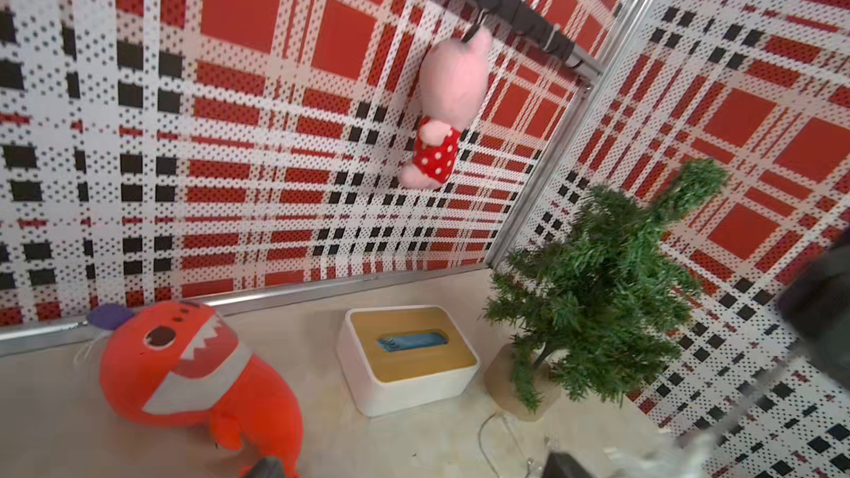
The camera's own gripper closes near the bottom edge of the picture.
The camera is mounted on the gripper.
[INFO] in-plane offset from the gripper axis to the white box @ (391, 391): 1.0in to the left, then 9.0in down
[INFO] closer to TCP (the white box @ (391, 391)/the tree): the white box
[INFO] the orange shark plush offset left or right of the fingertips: 8.0in to the left
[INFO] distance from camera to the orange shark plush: 12.2in
